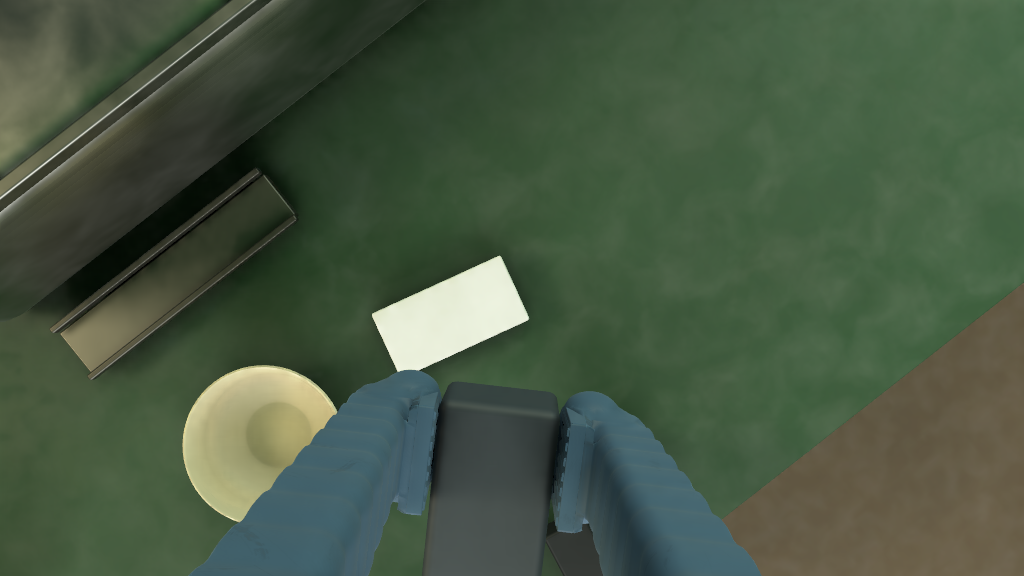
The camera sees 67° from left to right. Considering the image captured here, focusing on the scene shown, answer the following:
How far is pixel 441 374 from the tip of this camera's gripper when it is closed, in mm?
385

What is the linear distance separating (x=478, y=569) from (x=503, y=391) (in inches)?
2.63

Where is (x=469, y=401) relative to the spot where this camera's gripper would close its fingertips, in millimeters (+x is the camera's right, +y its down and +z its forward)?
(-10, -19, -12)

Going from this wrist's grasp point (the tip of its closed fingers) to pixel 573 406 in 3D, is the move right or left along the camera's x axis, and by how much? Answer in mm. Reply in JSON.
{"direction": "right", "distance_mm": 29}

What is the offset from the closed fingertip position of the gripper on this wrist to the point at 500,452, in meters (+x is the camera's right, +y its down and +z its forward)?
(0.002, 0.000, -0.013)

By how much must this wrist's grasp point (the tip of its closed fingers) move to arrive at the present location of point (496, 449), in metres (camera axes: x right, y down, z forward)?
(0.000, -0.002, -0.013)

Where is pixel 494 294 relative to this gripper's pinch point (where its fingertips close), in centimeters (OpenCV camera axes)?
(-0.9, -5.5, 35.8)

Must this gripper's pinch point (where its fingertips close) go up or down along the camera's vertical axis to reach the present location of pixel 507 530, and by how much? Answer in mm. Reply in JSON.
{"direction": "down", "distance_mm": 29}

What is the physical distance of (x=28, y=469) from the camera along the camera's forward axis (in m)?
0.67

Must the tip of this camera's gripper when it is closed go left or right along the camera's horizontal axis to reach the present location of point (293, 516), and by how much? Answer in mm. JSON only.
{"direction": "left", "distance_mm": 36}

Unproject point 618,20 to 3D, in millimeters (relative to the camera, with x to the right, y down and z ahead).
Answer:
(93, -232, 674)

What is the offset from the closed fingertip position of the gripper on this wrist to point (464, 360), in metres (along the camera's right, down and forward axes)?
(-0.035, 0.003, 0.380)

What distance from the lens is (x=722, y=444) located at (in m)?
0.68

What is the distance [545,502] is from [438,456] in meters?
0.04

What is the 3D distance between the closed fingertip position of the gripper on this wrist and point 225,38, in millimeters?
333

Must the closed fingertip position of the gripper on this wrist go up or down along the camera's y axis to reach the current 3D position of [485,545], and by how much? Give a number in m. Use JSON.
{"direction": "down", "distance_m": 0.035}

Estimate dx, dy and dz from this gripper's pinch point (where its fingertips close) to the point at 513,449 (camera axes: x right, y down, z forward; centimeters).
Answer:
(0.7, -0.2, -1.3)

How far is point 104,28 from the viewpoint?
0.47 m

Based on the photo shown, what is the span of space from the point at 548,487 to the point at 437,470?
41mm

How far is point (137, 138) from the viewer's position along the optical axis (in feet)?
1.68
